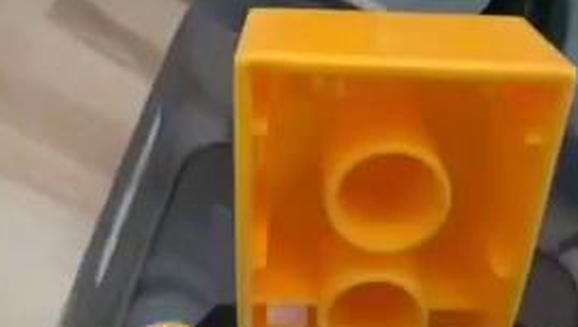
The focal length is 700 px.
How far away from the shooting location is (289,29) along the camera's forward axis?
7.9cm

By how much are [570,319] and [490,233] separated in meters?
0.206

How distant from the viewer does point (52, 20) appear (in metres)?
0.286

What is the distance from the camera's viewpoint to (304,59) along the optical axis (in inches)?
2.82

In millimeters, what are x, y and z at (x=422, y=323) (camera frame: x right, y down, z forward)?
(15, 19, 80)

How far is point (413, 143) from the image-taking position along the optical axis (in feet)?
0.236

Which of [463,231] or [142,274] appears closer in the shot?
[463,231]

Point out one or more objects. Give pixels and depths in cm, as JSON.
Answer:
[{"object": "grey bin", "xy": [207, 235], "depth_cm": 25.5}, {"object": "yellow block", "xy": [389, 246], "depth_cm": 7.5}]

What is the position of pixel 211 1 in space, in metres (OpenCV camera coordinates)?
(-0.024, -0.048, 0.212)

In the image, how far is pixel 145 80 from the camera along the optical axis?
0.931 ft

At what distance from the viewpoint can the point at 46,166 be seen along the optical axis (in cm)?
25.8

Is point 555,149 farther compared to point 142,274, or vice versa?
point 142,274

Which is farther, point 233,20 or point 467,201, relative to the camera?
point 233,20

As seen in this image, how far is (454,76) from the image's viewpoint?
7.1 cm

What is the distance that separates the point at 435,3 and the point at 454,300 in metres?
1.536

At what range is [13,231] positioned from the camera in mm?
244

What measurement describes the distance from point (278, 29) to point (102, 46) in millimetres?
223

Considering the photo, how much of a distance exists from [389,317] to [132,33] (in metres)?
0.235
